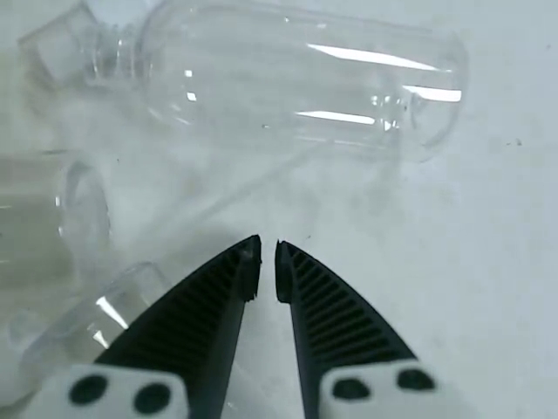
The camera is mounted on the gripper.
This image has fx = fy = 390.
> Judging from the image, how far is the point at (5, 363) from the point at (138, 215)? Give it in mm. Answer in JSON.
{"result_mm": 64}
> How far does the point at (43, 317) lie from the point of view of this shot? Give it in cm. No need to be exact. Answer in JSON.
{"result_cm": 13}
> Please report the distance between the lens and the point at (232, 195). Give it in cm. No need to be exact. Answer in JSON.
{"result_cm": 15}
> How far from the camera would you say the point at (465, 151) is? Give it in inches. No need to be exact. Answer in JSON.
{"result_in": 6}
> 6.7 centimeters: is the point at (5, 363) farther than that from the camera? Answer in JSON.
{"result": true}
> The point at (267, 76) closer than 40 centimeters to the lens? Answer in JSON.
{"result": true}
